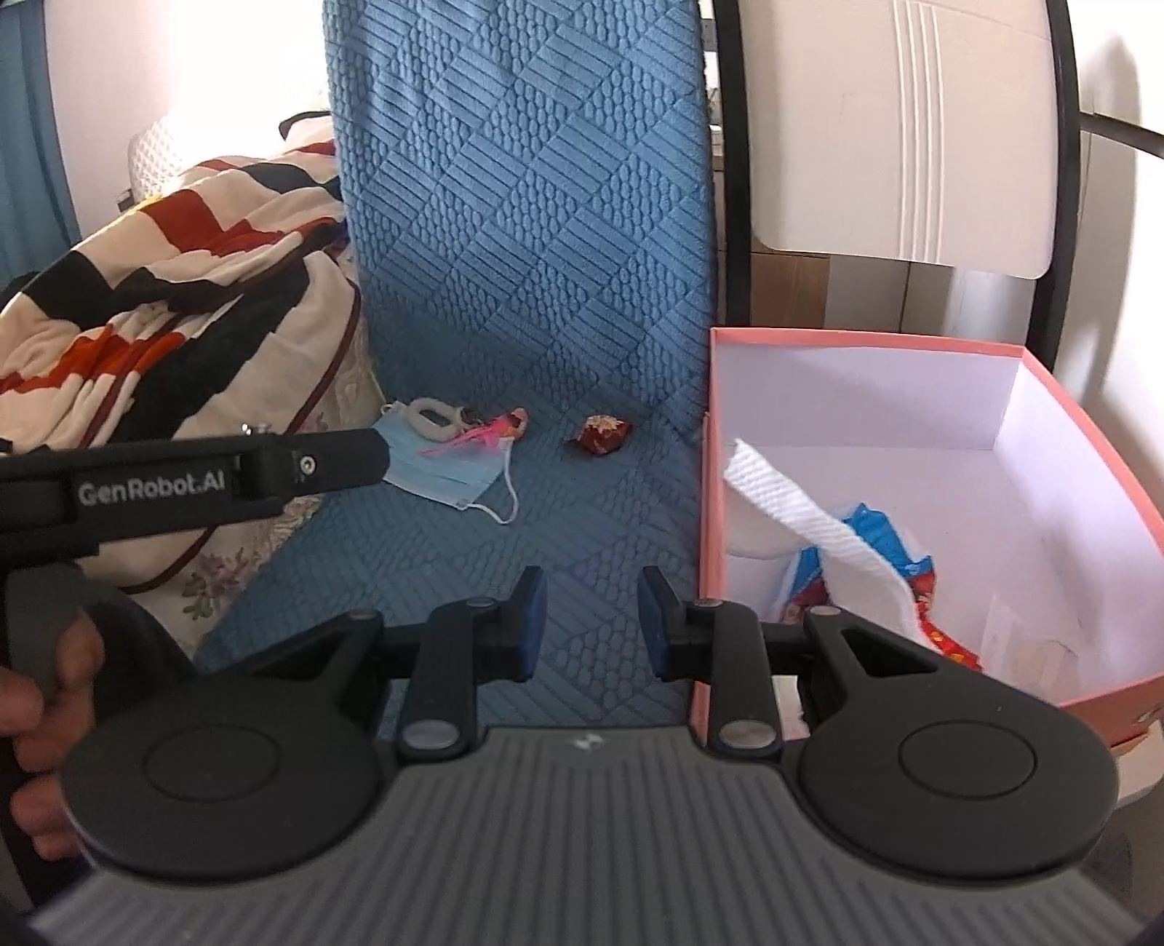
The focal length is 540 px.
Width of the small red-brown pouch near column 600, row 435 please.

4.0 centimetres

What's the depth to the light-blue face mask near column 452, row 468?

49.4 centimetres

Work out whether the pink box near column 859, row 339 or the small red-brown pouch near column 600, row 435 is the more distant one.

the small red-brown pouch

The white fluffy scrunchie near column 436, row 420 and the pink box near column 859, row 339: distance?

42.4 centimetres

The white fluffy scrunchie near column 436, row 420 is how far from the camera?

55.9 centimetres

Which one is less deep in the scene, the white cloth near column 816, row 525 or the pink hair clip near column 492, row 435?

the white cloth

